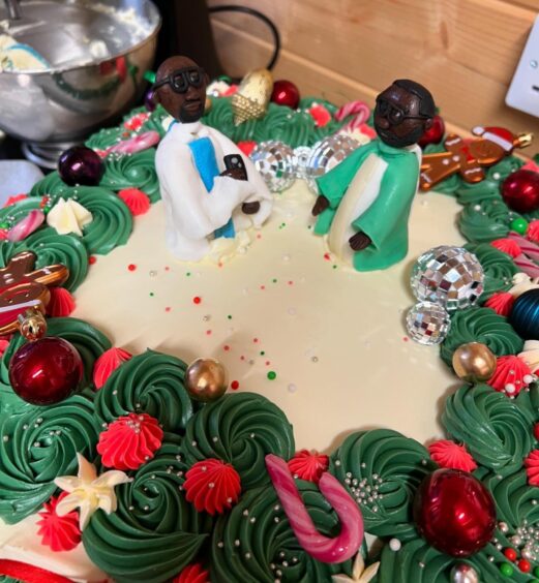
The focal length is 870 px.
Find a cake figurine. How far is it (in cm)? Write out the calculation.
Pixel: (203, 172)
Edge pixels: (172, 58), (223, 254)
Apparent size = √((223 − 172)² + (254 − 58)²) = 203 px
Physical size ≈ 9.1 cm
Depth = focal length × physical size / apparent size = 870 × 9.1 / 203 = 39.0 cm
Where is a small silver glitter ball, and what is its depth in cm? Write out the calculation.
Pixel: (448, 277)
Edge pixels: (412, 272), (482, 282)
Apparent size = √((482 − 412)² + (282 − 272)²) = 71 px
Physical size ≈ 3.1 cm
Depth = focal length × physical size / apparent size = 870 × 3.1 / 71 = 38.0 cm
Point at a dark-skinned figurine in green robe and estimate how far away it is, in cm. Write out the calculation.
Pixel: (377, 183)
Edge pixels: (348, 264), (414, 82)
Apparent size = √((414 − 348)² + (264 − 82)²) = 194 px
Physical size ≈ 8.6 cm
Depth = focal length × physical size / apparent size = 870 × 8.6 / 194 = 38.6 cm
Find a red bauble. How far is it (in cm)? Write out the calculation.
Pixel: (454, 513)
Edge pixels: (431, 473), (477, 550)
Apparent size = √((477 − 431)² + (550 − 473)²) = 90 px
Physical size ≈ 3.2 cm
Depth = focal length × physical size / apparent size = 870 × 3.2 / 90 = 30.9 cm
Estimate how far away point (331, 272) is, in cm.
40.9
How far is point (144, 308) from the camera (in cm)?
39.2
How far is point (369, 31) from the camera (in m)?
0.51
